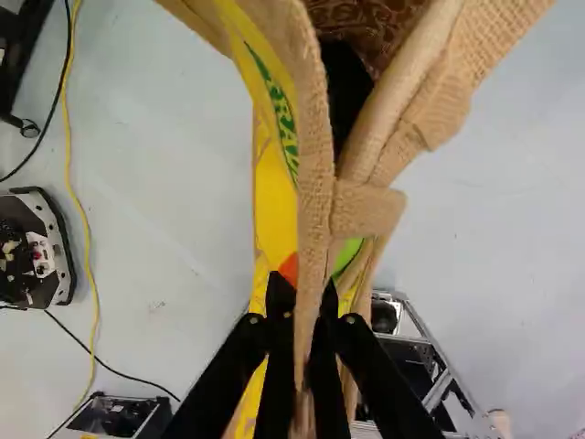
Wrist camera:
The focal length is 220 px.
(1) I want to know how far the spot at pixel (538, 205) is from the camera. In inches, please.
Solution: 29.0 in
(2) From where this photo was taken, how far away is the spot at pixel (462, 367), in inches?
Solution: 35.6 in
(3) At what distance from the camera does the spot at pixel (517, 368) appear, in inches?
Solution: 34.6 in
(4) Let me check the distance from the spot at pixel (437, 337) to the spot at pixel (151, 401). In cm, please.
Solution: 143.3 cm
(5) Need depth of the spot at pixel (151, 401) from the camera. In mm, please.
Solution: 1117 mm
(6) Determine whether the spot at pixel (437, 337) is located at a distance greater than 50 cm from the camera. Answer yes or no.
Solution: yes
